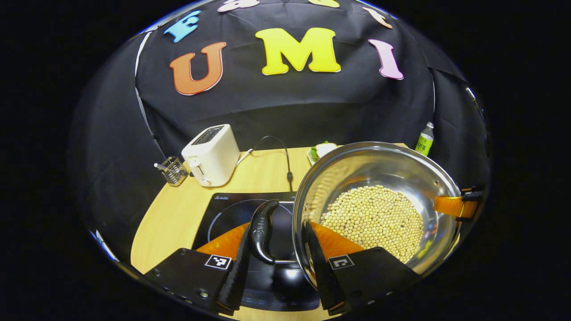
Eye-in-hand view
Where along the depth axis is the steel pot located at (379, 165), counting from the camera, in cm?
19.9 centimetres

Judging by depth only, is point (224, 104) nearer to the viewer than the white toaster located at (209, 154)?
no

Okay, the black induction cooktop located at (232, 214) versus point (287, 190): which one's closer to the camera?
the black induction cooktop located at (232, 214)

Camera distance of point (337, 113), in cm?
59.7 centimetres

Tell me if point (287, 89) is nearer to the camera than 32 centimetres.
no

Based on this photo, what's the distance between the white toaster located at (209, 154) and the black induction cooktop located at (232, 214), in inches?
7.8 inches

